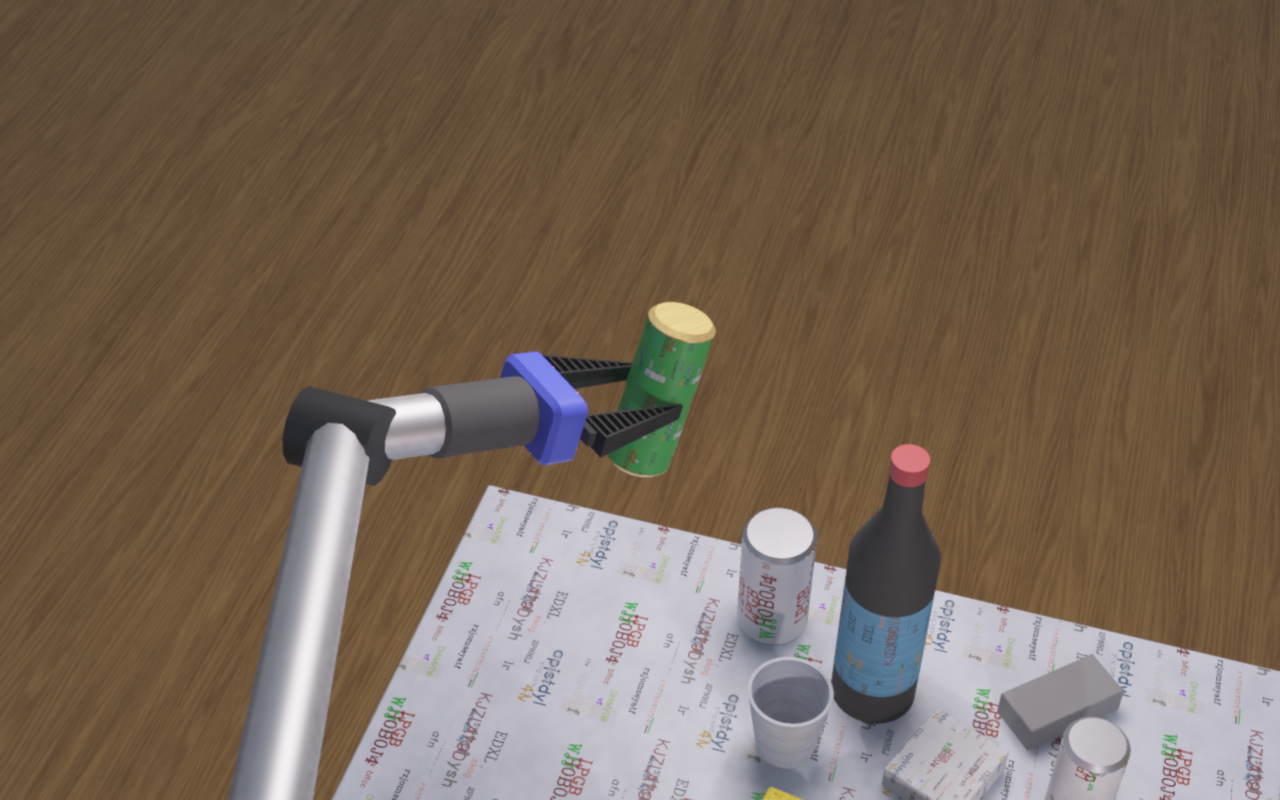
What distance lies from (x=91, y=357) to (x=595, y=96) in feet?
4.025

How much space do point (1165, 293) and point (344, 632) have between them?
1.684 meters

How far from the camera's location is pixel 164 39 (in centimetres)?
402.5

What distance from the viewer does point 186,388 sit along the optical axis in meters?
3.232

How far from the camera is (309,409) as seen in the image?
121.0 cm

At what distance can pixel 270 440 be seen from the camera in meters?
3.141

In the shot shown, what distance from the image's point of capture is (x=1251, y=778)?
1556mm

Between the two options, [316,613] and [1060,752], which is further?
[1060,752]

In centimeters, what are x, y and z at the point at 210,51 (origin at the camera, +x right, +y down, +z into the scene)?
(-95.2, -77.3, 399.2)

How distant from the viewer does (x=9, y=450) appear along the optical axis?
122.81 inches

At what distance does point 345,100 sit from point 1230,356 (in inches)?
74.41

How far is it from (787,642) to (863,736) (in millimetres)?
117

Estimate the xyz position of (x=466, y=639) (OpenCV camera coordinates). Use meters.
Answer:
(-0.160, 0.220, 1.656)

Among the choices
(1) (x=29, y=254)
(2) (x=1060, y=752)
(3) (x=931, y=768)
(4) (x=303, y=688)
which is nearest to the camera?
(4) (x=303, y=688)

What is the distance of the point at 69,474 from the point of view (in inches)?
121.27

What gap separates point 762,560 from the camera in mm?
1573

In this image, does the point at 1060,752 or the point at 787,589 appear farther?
the point at 787,589
